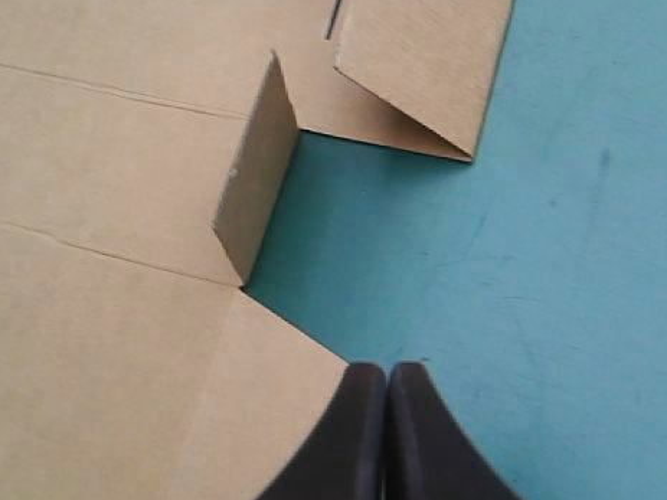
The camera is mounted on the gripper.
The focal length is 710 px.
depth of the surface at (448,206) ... 15.1 in
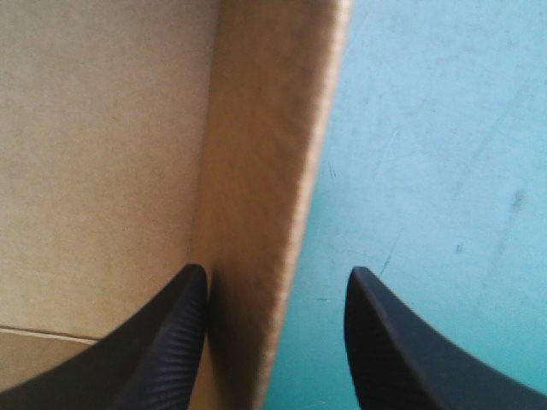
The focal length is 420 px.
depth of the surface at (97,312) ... 8.1 in
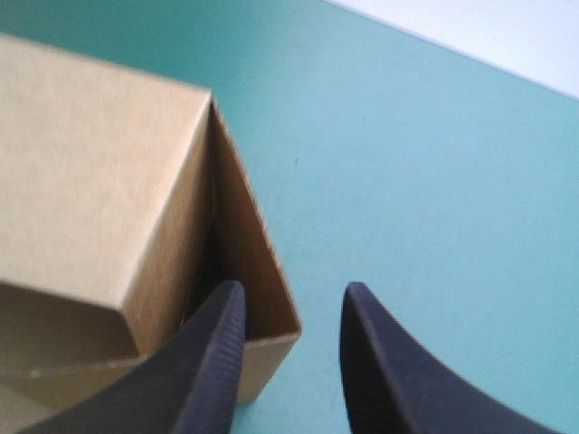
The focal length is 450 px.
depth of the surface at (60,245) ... 5.6 in
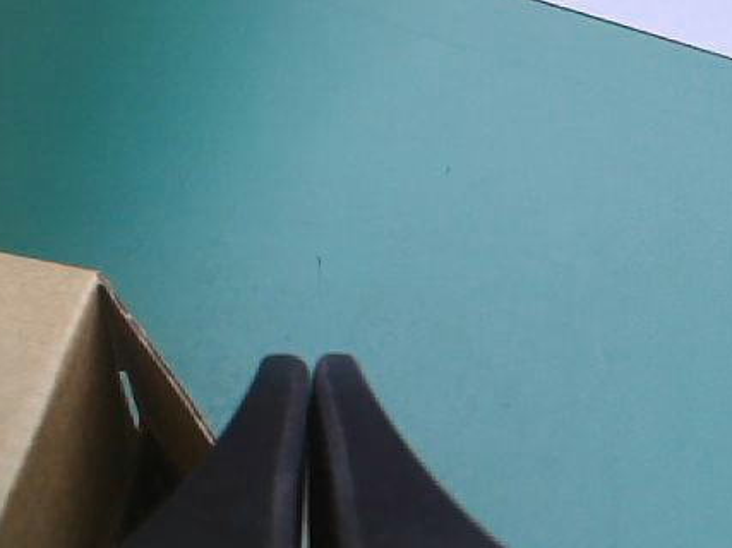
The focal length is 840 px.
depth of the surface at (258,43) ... 18.4 in
